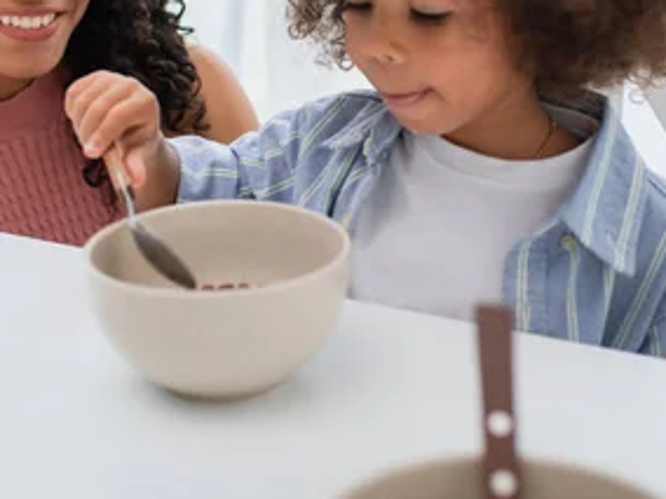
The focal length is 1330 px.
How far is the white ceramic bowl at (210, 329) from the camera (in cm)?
66.7
